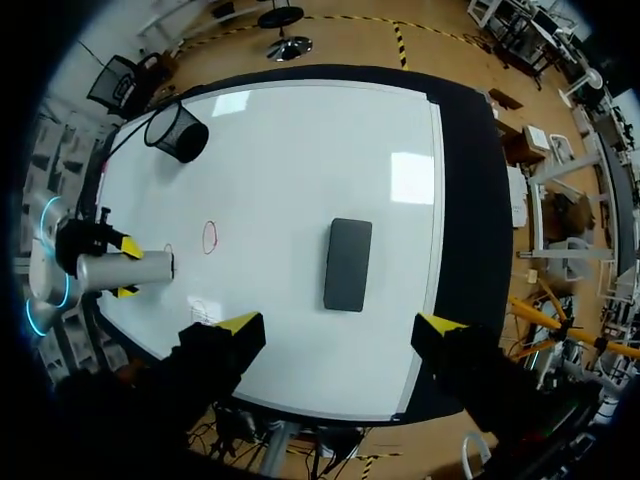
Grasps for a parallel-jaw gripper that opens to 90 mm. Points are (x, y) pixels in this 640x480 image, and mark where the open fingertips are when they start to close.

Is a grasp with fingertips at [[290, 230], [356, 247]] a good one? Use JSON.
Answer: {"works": false, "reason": "finger_hits_object"}

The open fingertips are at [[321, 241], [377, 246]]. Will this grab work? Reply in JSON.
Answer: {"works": true}

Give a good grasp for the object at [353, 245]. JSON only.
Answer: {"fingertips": [[320, 260], [373, 266]]}

